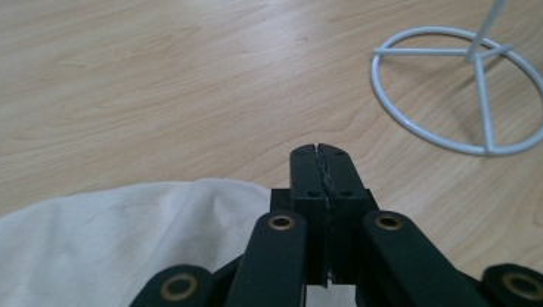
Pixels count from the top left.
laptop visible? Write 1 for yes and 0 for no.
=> 0
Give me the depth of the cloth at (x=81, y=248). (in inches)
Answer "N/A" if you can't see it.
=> 7 inches.
